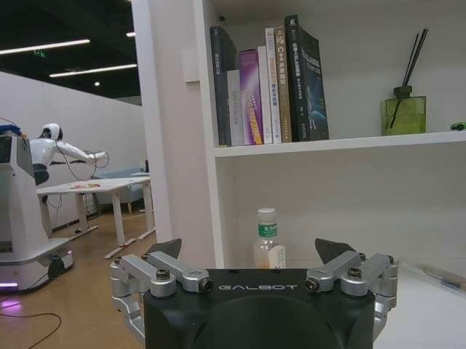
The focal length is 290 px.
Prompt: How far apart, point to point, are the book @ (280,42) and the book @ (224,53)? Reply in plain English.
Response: They're about 12.3cm apart.

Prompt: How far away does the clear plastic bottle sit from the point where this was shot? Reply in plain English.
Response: It's 61.0cm away.

